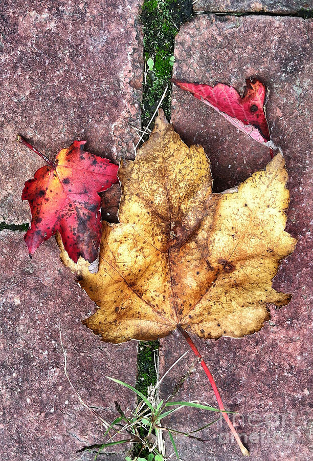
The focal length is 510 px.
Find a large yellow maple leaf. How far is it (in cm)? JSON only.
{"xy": [186, 247], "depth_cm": 27.3}
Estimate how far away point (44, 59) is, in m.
0.301
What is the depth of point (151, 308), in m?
0.280
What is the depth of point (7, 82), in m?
0.304
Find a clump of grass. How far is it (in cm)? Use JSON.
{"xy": [148, 424], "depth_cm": 30.7}
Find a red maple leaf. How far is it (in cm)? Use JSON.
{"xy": [68, 200], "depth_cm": 28.4}
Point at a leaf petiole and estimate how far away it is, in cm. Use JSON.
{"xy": [215, 390], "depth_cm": 28.3}
